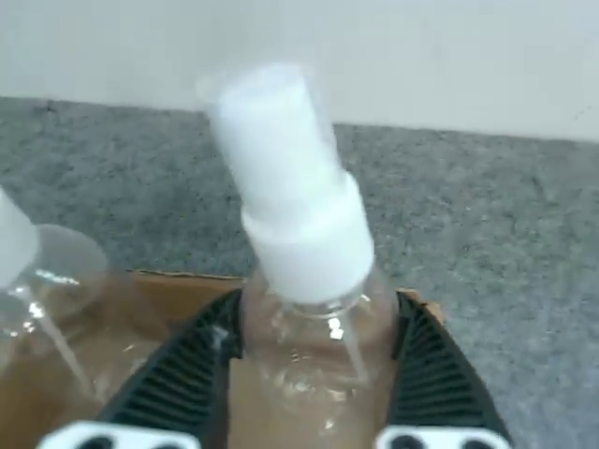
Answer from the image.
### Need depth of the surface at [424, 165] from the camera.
It's 24.4 centimetres away.

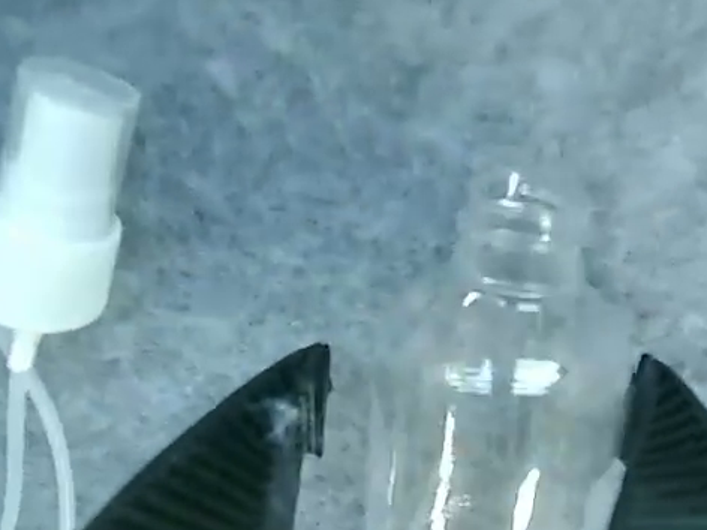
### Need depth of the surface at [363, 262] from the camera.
It's 12.6 centimetres away.

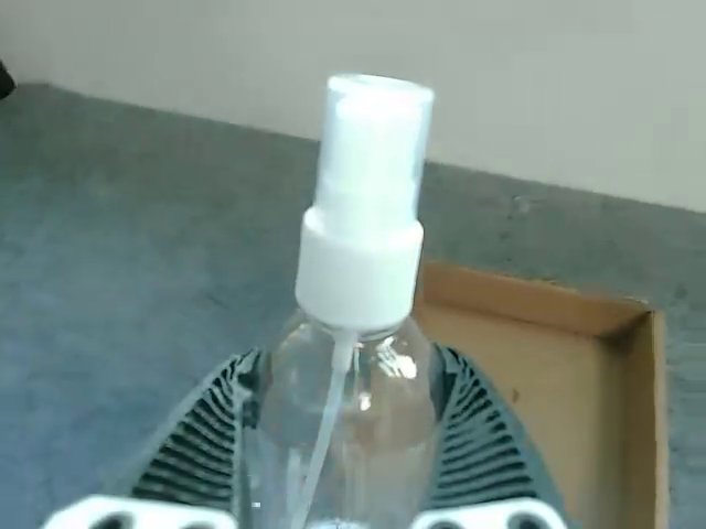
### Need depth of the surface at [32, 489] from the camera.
It's 30.2 centimetres away.

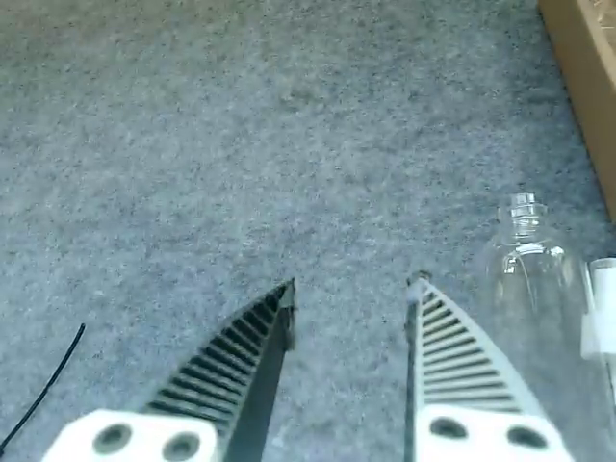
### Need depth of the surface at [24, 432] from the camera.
It's 22.9 centimetres away.

